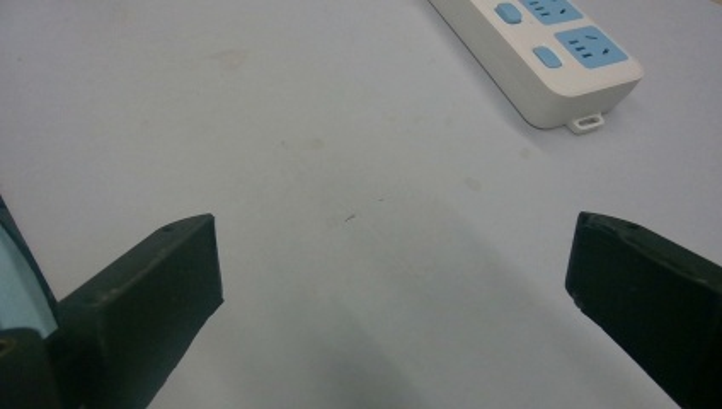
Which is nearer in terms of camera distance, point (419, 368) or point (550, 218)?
point (419, 368)

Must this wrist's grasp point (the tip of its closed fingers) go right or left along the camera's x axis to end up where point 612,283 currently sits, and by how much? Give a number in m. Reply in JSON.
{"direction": "right", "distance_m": 0.046}

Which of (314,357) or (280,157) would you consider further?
(280,157)

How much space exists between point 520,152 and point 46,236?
245 millimetres

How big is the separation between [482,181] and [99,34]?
0.259 meters

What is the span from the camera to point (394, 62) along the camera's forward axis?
9.76 inches

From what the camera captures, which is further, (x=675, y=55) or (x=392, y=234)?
(x=675, y=55)

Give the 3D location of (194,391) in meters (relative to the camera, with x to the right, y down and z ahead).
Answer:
(-0.063, 0.072, 0.141)

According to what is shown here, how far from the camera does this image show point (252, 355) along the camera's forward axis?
149 millimetres

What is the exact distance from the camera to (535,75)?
0.210 metres

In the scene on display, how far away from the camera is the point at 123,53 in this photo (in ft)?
0.760

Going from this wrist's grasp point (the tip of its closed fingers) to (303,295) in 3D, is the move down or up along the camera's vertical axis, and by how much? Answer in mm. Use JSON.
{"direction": "down", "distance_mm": 34}

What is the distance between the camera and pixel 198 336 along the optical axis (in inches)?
5.93

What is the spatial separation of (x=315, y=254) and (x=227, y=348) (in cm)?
5.4

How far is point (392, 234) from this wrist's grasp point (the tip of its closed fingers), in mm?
70

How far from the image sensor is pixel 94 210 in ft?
0.576

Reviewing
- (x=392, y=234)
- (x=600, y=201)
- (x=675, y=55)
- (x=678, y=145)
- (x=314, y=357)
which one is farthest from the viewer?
(x=675, y=55)

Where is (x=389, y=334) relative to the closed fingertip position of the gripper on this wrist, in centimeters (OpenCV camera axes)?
(0.3, 4.9, 4.5)

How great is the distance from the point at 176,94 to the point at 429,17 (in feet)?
0.615

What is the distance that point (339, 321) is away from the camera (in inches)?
6.23

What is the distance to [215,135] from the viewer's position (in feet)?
0.669

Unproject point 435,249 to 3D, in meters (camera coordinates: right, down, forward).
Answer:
(0.036, 0.022, 0.179)

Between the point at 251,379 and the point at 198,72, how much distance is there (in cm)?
18.2

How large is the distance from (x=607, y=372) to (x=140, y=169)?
23.8 centimetres

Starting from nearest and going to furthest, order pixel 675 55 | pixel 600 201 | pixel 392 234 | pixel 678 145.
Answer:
pixel 392 234
pixel 600 201
pixel 678 145
pixel 675 55

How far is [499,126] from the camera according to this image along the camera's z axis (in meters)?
0.225

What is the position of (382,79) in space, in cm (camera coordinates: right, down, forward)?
(1.4, -8.0, 23.8)
